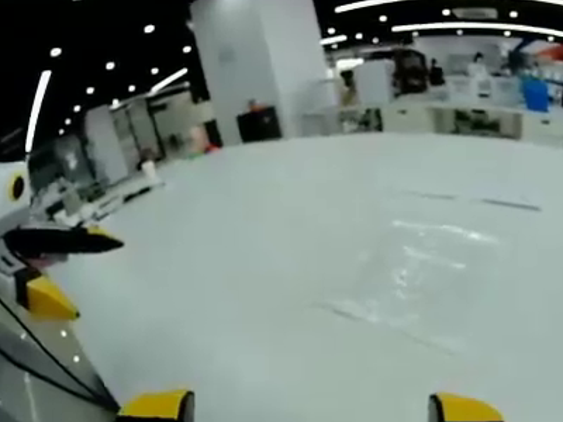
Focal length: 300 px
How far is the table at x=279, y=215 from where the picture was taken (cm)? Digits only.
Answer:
58.6
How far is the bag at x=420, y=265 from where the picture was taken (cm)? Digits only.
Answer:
34.3
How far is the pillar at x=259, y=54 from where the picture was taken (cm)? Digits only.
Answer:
255.6
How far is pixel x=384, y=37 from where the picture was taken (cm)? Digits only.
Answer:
484.1
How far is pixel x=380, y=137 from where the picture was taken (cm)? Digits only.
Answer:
110.5
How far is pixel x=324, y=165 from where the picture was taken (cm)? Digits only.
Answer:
86.3
